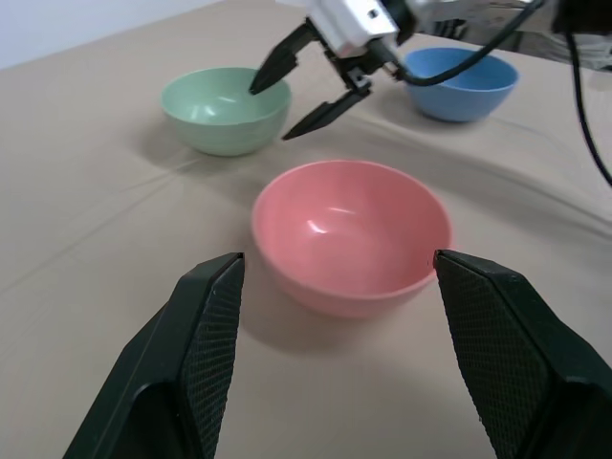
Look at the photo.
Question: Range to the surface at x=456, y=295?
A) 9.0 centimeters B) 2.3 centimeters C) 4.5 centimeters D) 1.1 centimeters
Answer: A

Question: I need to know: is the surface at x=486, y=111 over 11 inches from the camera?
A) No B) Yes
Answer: B

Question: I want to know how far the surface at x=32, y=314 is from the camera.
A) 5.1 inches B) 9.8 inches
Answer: B

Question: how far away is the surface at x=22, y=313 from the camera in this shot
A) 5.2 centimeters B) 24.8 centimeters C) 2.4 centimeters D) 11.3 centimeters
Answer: B

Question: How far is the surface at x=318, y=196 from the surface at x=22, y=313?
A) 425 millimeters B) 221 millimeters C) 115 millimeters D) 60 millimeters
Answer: B

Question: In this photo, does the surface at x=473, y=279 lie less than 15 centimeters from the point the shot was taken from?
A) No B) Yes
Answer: B

